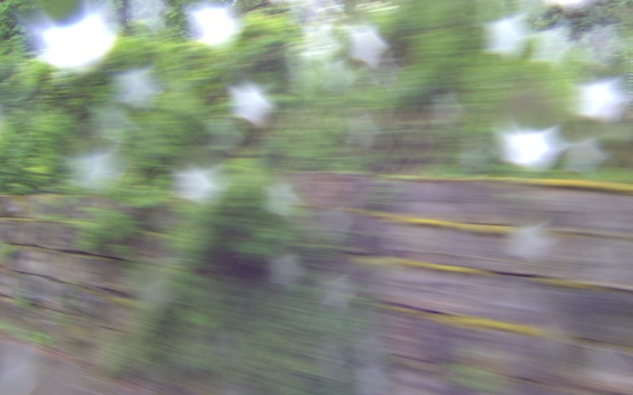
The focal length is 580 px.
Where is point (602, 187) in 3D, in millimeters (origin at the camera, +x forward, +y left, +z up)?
(4270, -2161, 77)

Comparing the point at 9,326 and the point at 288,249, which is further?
the point at 9,326

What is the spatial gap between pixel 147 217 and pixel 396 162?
2.90 meters

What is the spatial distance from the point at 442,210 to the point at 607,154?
1335 mm

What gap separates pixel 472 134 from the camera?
16.7 feet

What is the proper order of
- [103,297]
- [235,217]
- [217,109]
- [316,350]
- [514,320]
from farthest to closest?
[217,109] > [103,297] > [235,217] > [316,350] > [514,320]

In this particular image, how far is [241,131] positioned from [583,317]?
4.26 metres

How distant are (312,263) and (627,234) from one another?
2.43 m

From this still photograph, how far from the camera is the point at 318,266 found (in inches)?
197

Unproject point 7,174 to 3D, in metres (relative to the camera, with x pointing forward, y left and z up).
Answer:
(9.63, 4.86, 0.33)

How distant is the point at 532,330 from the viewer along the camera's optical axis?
3.90 m

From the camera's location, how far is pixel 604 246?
384 cm

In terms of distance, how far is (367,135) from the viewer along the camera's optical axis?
5.88m

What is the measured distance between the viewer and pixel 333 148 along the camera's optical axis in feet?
19.8

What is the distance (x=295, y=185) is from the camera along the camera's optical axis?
18.9 ft

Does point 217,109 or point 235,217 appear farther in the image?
point 217,109

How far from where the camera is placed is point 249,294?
5.15 metres

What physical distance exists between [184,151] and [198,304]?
253 centimetres

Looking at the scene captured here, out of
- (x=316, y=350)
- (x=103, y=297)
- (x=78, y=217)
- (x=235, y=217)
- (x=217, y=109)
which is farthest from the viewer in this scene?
(x=78, y=217)

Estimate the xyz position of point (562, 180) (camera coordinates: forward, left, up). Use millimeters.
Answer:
(4615, -2000, 137)

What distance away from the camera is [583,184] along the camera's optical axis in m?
4.41

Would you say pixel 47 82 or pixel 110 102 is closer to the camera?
pixel 110 102

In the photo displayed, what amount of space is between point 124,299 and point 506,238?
4.44m
